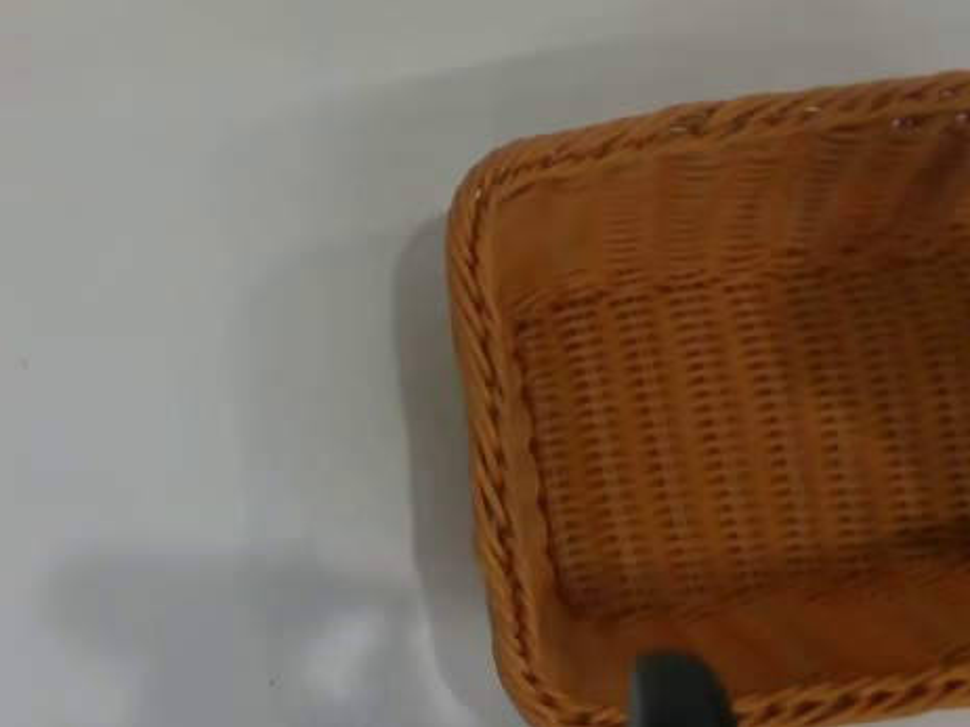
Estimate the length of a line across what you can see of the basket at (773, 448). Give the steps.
Actual size ≈ 21.3 cm
Opposite edges: (768, 95), (836, 723)
Size in the image = sqrt((836 - 768)^2 + (723 - 95)^2) = 632 px
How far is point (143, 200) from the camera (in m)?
0.50
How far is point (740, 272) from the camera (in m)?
0.52
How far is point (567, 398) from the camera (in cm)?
49.9
